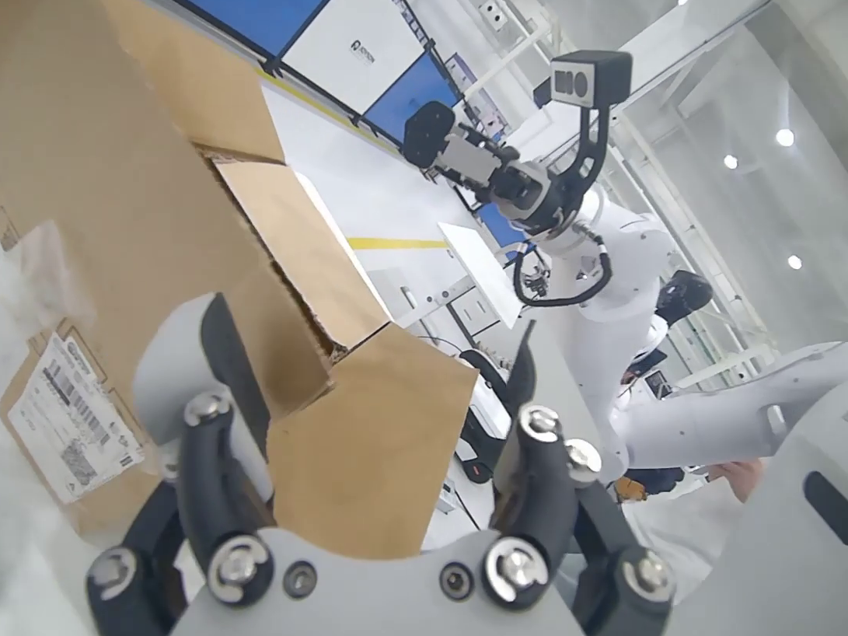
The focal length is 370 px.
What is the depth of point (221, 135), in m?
0.358
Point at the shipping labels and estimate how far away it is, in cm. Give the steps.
Position in the image: (70, 405)
Edges: (34, 368), (106, 483)
Apparent span = √((106 − 34)² + (483 − 368)²) = 136 px
Actual span ≈ 8.0 cm
Distance from the camera = focal length × actual span / apparent span = 370 × 8.0 / 136 = 21.8 cm
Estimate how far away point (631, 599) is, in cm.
6.1
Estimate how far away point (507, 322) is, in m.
1.645
